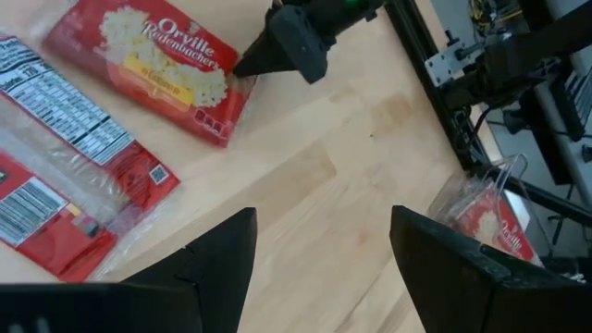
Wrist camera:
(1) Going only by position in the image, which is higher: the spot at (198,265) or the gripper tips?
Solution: The gripper tips
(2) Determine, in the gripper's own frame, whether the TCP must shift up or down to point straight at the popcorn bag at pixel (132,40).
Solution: up
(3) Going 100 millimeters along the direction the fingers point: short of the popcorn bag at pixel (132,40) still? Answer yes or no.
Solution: Yes
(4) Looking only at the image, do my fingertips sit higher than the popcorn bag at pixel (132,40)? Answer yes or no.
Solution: No
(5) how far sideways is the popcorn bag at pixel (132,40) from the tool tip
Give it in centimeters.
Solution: 15.3 left
